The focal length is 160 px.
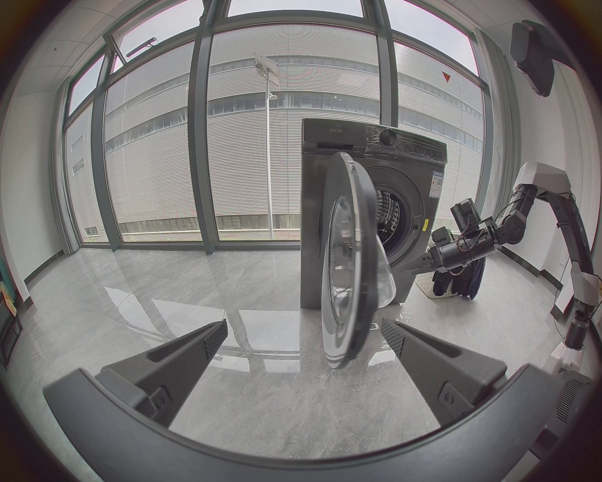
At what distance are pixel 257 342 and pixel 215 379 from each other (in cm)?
23.4

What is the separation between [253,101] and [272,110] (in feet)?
0.56

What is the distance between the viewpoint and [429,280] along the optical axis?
82.3cm

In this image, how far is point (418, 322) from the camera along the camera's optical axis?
0.68m

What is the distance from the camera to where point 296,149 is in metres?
1.16

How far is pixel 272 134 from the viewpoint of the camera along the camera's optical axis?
43.42 inches

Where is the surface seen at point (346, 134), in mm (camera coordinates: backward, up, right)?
(-464, 349, 150)

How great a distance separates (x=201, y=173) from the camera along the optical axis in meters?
1.11

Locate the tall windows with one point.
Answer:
[157, 157]

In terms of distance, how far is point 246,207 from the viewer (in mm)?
1347

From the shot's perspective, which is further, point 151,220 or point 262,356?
point 151,220

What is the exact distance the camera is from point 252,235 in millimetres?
1460

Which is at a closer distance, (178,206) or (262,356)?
(262,356)

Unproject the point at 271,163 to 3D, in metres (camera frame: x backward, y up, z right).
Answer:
(-1.200, 0.605, -0.228)

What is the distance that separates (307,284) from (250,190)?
0.94m

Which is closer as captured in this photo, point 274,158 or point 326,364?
point 326,364

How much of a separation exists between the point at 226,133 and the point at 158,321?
1.37 m

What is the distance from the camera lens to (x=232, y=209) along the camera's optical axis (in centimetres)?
134.7
